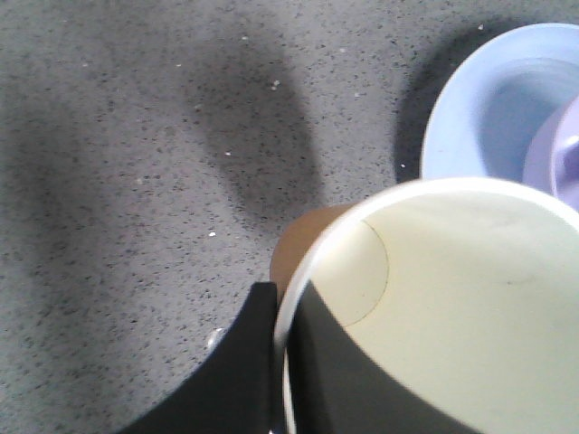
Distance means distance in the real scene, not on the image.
Point (304, 108) lies at a distance from point (340, 327) of about 23.2 cm.
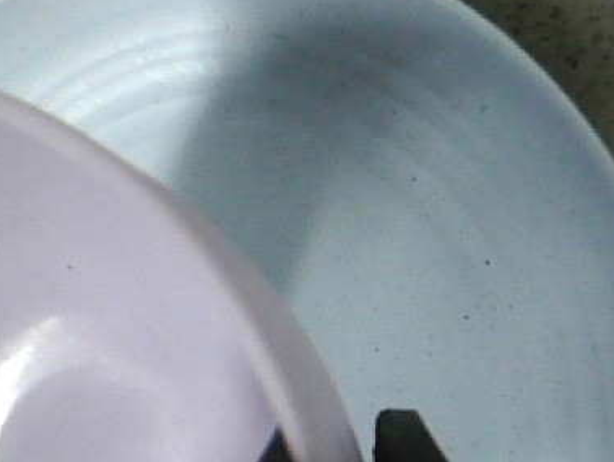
Point (234, 165) lies at a distance from point (223, 38) of about 3.1 cm.
